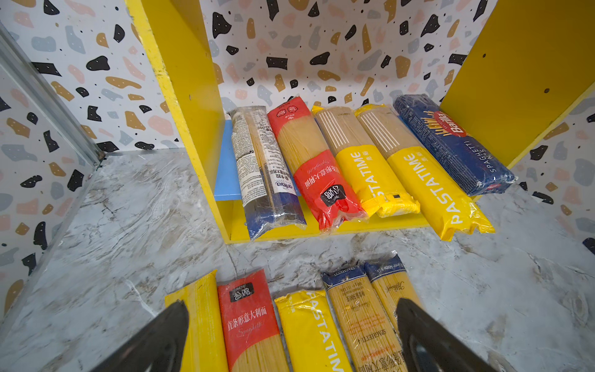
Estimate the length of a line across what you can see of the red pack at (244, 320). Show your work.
Real size ~ 8.0 cm
Edges: (222, 326), (274, 313)
Size in pixels = sqrt((274 - 222)**2 + (326 - 313)**2) = 54 px
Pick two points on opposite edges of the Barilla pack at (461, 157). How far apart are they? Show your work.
Real size ~ 26.8 cm
Edges: (396, 97), (500, 193)
Size in pixels = sqrt((500 - 396)**2 + (193 - 97)**2) = 142 px
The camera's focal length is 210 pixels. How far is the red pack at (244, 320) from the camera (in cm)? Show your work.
Distance = focal length * real size / size in pixels = 210 * 8.0 / 54 = 31.1 cm
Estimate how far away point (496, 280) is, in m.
0.41
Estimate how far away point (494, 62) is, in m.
0.36
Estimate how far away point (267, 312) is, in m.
0.33
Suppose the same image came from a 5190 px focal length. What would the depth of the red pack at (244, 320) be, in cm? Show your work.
Distance = focal length * real size / size in pixels = 5190 * 8.0 / 54 = 768.9 cm
